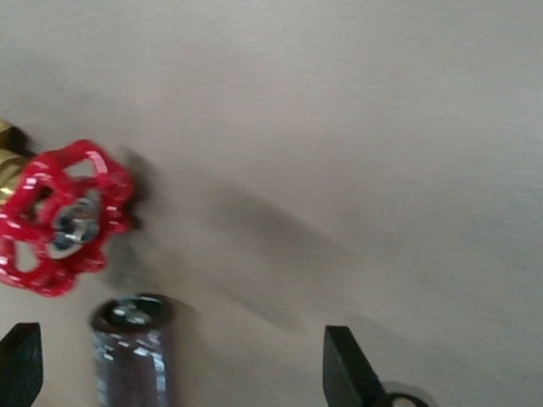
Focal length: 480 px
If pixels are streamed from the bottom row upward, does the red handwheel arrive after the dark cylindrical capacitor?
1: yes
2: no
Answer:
1
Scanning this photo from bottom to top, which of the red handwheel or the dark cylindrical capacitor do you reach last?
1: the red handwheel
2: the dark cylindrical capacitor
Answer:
1
